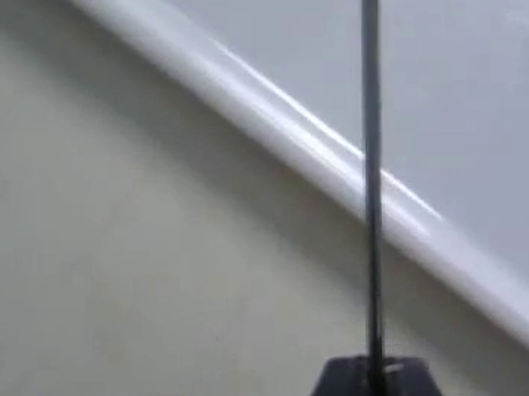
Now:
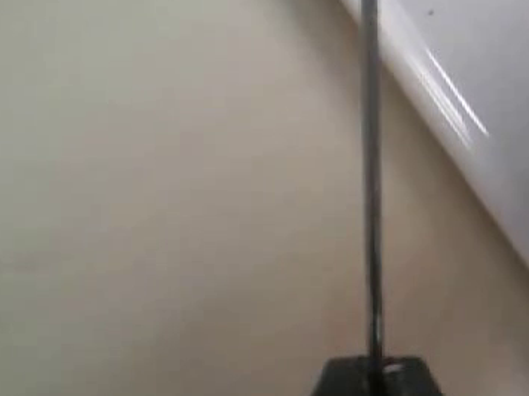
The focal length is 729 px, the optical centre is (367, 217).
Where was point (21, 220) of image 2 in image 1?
out of view
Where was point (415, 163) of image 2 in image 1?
[144, 115]
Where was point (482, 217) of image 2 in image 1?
[250, 154]
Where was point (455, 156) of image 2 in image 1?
[190, 91]
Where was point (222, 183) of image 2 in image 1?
out of view
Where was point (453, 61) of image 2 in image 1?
out of view
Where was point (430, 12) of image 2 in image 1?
out of view
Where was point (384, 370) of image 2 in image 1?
on the gripper
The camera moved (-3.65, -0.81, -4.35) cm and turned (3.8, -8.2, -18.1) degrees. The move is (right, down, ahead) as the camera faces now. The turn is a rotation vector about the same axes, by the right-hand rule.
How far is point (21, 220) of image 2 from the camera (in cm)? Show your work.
In image 1: out of view, so can't triangulate
Depth ≈ 20.5 cm
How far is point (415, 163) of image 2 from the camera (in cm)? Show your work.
In image 1: (144, 115)
Lens distortion: small
Corrected for the turn = (144, 115) rotated by (-3.8, 8.2, 18.1) degrees = (287, 120)
Disparity in x = 287 − 415 = -128 px
Pixels from centre = 287 − 367 = -80 px
Depth = (focal length × move right − pixels from centre × move ahead) ÷ disparity = (729 × (-3.65) − (-80) × (-4.35)) ÷ (-128) = (-2660.85 − 348) ÷ (-128) = -3008.85 ÷ (-128) = 23.5 cm
